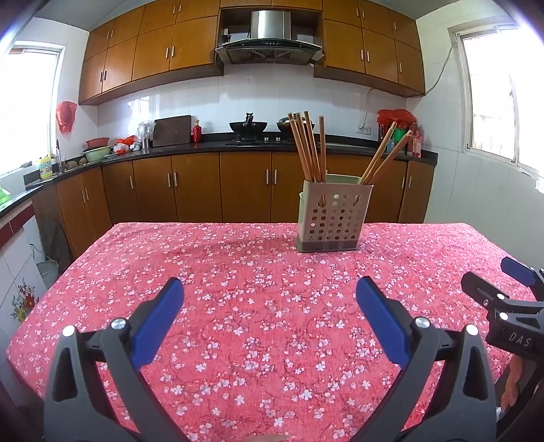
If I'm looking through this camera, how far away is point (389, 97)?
1.63 m
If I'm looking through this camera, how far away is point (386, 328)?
0.07 m
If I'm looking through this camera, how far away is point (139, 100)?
1.55 m
